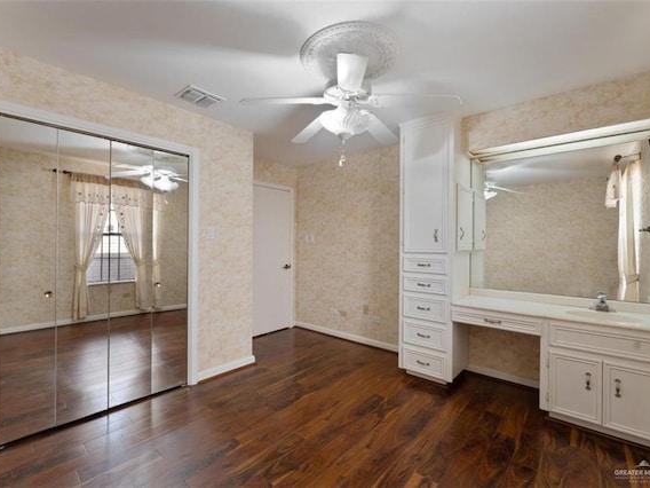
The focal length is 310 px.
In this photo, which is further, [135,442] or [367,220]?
[367,220]

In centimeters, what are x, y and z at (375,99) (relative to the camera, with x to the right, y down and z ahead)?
(30, -85, 185)

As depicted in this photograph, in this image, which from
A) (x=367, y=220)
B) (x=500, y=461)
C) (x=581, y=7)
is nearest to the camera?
(x=581, y=7)

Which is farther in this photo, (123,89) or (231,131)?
(231,131)

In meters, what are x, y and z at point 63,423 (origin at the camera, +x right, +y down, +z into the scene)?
(-1.78, 1.22, 2.05)

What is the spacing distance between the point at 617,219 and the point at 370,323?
2512 mm

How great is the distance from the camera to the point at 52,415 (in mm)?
2016

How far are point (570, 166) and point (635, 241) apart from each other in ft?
2.42

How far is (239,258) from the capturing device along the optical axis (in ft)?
10.4

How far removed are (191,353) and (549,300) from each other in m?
3.16

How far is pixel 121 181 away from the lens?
234 centimetres

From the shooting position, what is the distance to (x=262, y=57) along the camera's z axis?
193 cm

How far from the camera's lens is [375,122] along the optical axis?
200 cm

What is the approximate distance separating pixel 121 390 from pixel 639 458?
348 cm

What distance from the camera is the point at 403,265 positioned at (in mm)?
3101

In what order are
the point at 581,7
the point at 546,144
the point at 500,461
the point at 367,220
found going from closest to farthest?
the point at 581,7, the point at 500,461, the point at 546,144, the point at 367,220

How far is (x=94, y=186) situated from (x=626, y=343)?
3730 millimetres

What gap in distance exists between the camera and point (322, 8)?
4.99ft

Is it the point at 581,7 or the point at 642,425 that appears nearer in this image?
the point at 581,7

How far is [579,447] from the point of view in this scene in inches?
79.6

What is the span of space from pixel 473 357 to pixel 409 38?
285 centimetres

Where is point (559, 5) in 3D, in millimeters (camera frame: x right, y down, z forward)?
(1132, -1158, 1555)

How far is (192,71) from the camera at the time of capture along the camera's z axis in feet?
6.89
